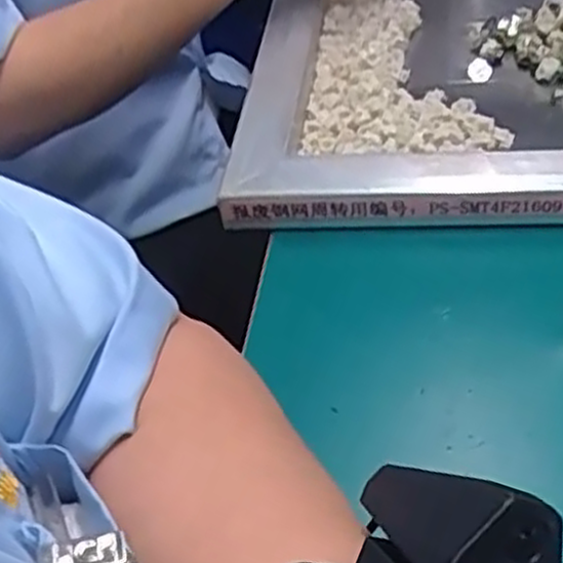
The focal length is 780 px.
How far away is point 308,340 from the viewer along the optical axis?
0.529m

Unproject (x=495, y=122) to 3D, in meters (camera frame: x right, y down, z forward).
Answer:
(0.141, -0.100, 0.524)

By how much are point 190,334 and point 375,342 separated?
0.205 meters

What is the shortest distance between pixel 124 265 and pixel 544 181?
0.821ft

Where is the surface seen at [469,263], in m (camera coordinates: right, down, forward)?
(0.116, -0.010, 0.480)

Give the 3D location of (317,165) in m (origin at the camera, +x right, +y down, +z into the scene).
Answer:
(0.025, -0.066, 0.498)

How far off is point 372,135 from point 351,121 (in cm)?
2.3

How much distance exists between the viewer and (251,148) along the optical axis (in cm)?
51.5

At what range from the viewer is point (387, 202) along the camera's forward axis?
1.542 feet

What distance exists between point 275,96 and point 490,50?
0.537ft

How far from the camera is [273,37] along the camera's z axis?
62.7 cm

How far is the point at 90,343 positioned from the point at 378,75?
0.359 m

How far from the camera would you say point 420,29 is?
2.110 ft

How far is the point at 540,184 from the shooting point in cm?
45.0

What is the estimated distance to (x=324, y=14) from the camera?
2.124 feet

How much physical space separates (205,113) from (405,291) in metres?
0.374

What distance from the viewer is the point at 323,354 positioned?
20.79 inches

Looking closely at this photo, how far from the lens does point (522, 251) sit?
0.470m
